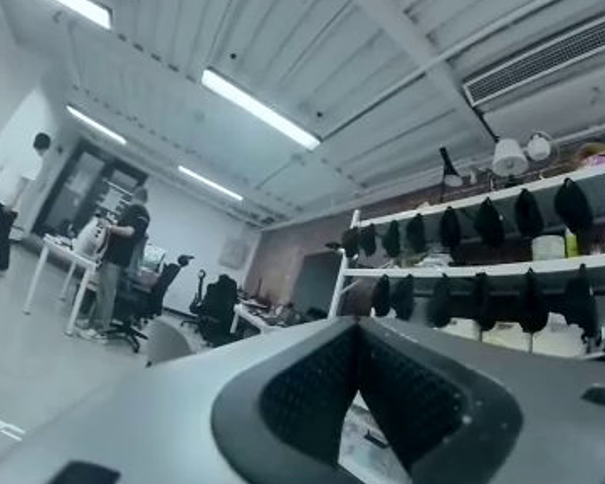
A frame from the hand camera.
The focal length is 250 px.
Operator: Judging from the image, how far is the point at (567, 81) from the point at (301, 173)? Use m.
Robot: 3.482 metres.
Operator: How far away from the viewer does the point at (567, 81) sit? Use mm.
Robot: 839 millimetres.
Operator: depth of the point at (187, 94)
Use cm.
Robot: 256.5 centimetres.
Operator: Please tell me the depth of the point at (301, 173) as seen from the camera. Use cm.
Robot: 389.2 centimetres.
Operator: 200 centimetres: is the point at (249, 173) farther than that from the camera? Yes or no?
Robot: Yes.
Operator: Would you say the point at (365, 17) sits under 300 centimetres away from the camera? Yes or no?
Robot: Yes.
